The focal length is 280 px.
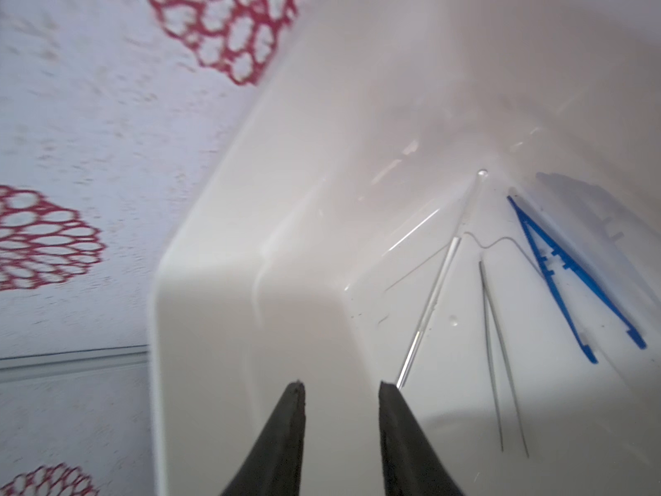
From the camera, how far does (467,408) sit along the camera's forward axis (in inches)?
8.00

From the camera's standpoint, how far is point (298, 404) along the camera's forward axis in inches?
3.28

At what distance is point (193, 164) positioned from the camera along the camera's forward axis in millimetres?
271

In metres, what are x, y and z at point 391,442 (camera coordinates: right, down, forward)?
(0.016, 0.047, 0.072)

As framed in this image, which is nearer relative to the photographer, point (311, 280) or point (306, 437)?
point (306, 437)

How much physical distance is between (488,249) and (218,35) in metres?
0.240

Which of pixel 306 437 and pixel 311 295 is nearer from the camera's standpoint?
pixel 306 437

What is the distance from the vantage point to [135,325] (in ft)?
1.818

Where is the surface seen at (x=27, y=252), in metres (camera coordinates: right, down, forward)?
(-0.323, 0.004, 0.311)

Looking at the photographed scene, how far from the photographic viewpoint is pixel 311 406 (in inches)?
8.28

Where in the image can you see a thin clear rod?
(432, 301)

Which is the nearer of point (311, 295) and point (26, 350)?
point (311, 295)

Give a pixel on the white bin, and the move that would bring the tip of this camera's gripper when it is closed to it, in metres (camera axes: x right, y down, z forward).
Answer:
[248,258], offset (-0.064, -0.041, 0.115)

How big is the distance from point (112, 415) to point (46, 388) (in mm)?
126

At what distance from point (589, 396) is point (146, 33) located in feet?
1.129

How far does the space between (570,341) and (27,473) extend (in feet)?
2.626

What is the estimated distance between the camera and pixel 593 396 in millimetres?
160

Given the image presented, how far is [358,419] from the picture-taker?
0.230 meters

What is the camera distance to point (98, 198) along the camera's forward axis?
27.5cm
